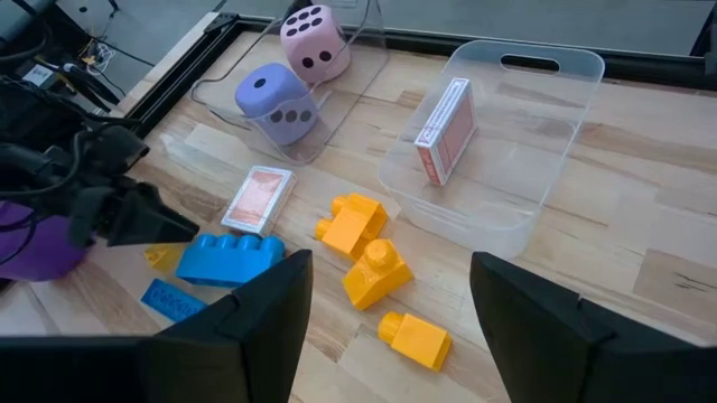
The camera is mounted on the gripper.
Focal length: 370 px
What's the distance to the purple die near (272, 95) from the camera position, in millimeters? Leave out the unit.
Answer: 450
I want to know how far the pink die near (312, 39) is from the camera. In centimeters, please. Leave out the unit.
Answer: 49.9
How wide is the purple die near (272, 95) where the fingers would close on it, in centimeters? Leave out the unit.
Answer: 10.4
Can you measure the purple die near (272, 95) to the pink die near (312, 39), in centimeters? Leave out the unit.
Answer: 11.2
